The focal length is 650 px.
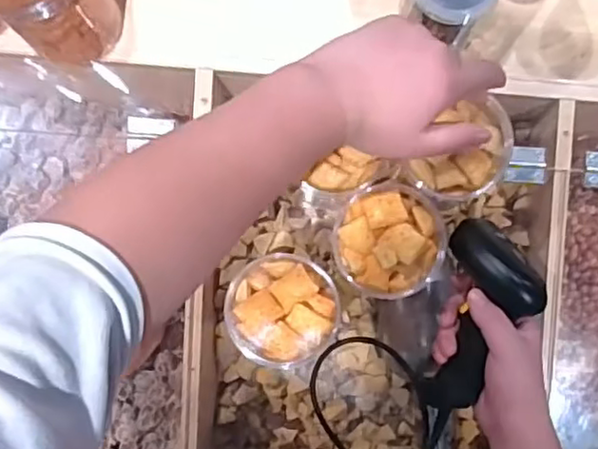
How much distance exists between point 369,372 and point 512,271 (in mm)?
209

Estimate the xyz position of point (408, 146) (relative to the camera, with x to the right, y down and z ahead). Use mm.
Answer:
(78, -52, 455)

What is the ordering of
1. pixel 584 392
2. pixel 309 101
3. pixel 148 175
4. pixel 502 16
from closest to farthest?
pixel 148 175
pixel 309 101
pixel 502 16
pixel 584 392

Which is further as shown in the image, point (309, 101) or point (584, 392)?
point (584, 392)

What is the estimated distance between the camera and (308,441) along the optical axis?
64.1 cm

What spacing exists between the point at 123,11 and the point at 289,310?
1.028 feet

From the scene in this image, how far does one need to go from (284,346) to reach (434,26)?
279 millimetres

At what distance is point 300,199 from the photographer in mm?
654

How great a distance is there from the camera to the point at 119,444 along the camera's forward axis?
701 mm

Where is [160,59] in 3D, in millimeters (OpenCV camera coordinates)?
(-118, -141, 621)

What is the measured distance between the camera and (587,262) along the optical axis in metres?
0.711

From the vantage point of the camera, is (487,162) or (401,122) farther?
(487,162)

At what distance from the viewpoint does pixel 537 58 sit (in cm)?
59.9

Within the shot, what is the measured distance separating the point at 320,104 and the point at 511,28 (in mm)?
274

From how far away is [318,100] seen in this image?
41.9 cm

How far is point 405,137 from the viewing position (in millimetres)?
452

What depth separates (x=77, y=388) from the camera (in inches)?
11.16

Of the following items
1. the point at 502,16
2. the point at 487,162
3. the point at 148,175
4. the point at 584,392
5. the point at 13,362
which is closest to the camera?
the point at 13,362

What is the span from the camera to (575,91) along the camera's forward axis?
23.41 inches

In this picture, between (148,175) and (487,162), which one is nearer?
(148,175)

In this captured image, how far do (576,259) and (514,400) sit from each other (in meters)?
0.295

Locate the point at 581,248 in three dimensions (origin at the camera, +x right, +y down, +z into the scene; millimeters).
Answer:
(324, 28, 712)
